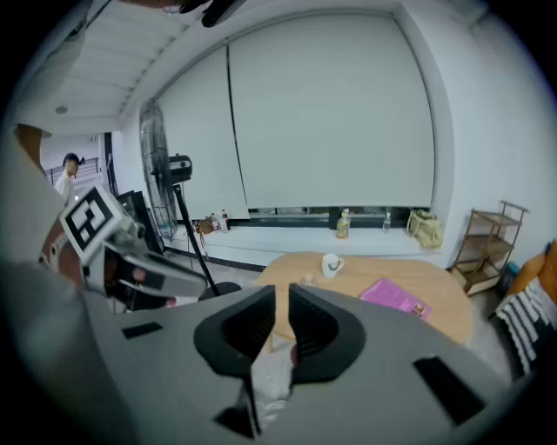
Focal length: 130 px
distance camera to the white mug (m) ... 0.521
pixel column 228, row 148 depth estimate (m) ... 1.145
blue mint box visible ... no
